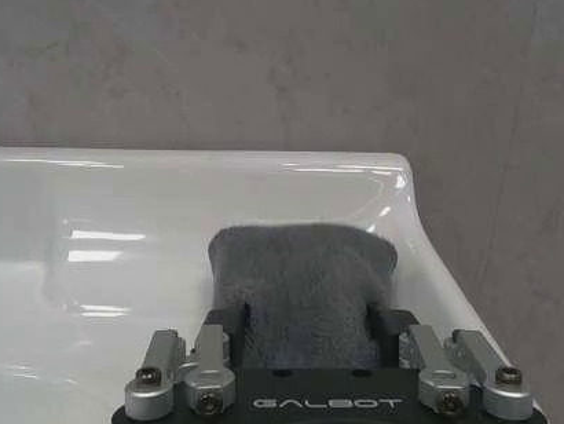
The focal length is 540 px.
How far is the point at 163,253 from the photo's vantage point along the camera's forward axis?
1.043 ft

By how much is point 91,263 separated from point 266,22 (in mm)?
179

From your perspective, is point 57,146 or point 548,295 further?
point 548,295

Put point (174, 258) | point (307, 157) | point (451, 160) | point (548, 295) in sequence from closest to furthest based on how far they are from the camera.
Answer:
point (174, 258), point (307, 157), point (451, 160), point (548, 295)

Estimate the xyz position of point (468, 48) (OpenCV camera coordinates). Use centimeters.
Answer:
(12.0, -10.5, 34.2)

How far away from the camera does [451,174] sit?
0.375 metres

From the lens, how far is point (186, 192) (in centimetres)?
32.9

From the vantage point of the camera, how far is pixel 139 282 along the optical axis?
1.006 ft

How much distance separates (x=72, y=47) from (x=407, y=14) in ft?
0.681

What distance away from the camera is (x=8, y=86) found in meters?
0.330

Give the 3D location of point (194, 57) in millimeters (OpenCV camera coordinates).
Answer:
(-54, -96, 331)

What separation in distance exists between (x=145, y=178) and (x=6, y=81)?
105mm

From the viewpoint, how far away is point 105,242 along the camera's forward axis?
1.053 feet

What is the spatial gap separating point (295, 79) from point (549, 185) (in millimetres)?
200

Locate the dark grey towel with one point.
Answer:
(303, 292)

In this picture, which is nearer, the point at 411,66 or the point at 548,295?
the point at 411,66

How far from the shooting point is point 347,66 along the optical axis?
341 mm

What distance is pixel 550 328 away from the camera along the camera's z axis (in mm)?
434
